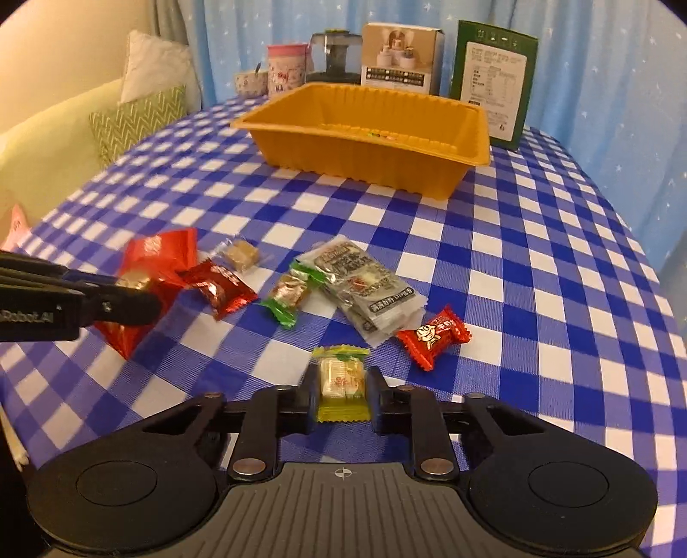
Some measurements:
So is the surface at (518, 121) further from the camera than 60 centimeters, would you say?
Nope.
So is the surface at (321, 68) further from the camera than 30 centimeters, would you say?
Yep.
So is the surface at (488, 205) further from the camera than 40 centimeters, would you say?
Nope.
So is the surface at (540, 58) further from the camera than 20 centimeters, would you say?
Yep.
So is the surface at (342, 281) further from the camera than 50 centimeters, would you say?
Nope.
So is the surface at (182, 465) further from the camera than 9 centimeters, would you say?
Nope.
